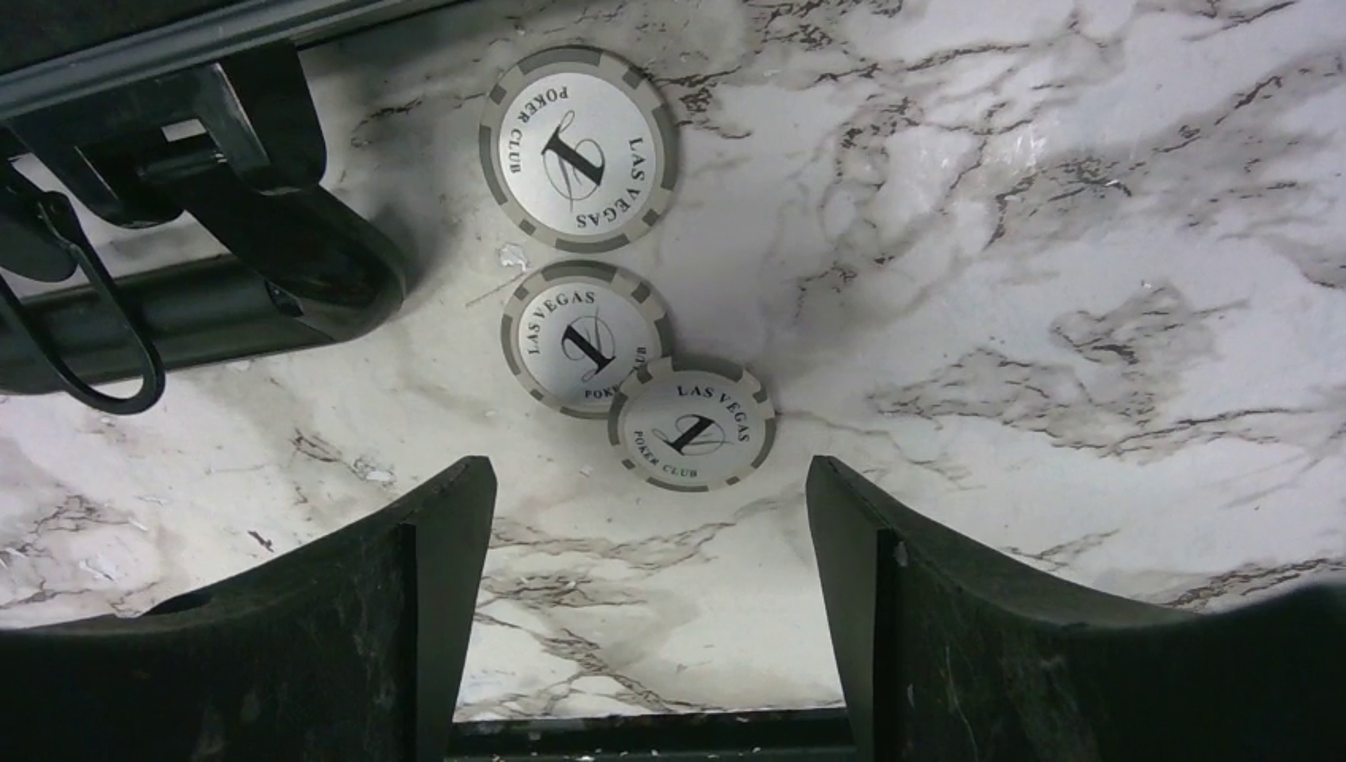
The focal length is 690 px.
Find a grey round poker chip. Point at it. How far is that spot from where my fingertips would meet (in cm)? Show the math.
Where the fingertips would meet: at (652, 472), depth ≈ 14.9 cm
Grey round poker chip: at (576, 142), depth ≈ 13.6 cm
Ahead = object depth - fingertip depth = 13.6 - 14.9 = -1.3 cm
Right of the fingertips ≈ -1.5 cm
Down from the fingertips ≈ -6.7 cm
Straight-line distance = √(ahead² + right² + down²) = √((-1.3)² + (-1.5)² + (-6.7)²) = 7.0 cm
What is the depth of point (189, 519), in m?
0.209
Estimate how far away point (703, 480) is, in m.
0.178
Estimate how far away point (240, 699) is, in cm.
6.3
